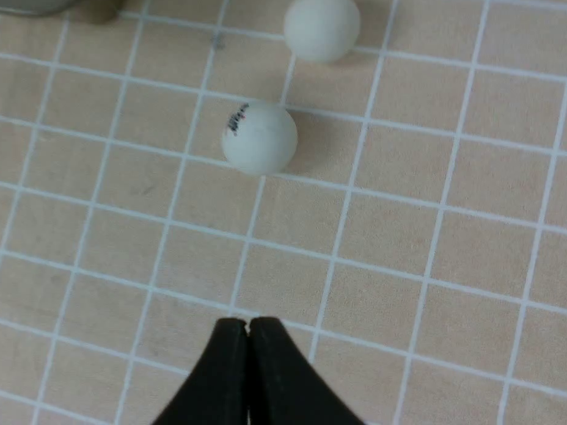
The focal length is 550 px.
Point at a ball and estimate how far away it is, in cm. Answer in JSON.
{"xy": [258, 135], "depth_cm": 27.7}
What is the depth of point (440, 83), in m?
0.302
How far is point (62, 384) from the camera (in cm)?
32.0
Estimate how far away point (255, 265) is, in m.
0.308
